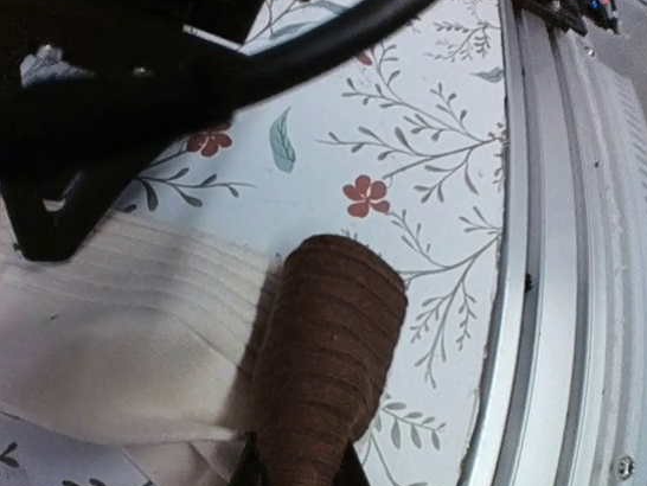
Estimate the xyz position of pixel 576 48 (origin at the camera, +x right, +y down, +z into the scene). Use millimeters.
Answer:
(193, -146, 241)

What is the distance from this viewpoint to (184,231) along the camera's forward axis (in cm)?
12.6

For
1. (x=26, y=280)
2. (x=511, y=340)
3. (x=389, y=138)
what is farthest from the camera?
(x=389, y=138)

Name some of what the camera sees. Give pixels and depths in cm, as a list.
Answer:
- metal edge rail (563, 267): 15.3 cm
- ribbed brown cuff (328, 350): 9.0 cm

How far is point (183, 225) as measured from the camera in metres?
0.128

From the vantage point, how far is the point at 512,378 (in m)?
0.128

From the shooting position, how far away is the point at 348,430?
0.083 meters

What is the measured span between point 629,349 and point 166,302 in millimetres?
189

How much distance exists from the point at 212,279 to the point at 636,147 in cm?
26.6

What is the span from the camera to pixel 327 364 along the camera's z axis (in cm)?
8.8

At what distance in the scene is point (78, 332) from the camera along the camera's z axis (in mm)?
101

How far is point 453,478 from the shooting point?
111 mm

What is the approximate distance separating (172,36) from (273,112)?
8.9 cm

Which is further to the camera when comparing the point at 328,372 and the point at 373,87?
the point at 373,87

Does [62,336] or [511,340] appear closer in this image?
[62,336]

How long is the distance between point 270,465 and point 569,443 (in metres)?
0.118

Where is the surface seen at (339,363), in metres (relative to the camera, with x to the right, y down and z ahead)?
(0.004, 0.027, 0.089)

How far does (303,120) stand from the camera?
157 millimetres
